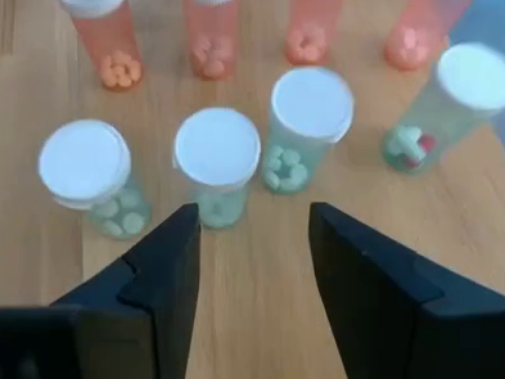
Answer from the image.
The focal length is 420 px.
Would turning the camera to the right make the white cap @ x=86, y=154 drift toward the edge of the frame?
Answer:
yes
Which side edge, left or right, could the white cap @ x=86, y=154 reach only after the longer sideways trip?
Answer:
right
